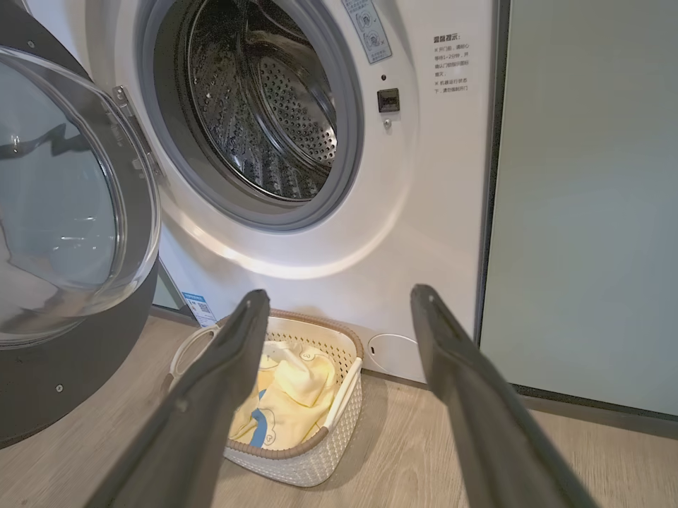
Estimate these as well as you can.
- closest between point <452, 148> and point <282, 231>: point <452, 148>
- closest between point <391, 85> and point <284, 322>: point <391, 85>
- depth of point <543, 252> (inches): 14.1
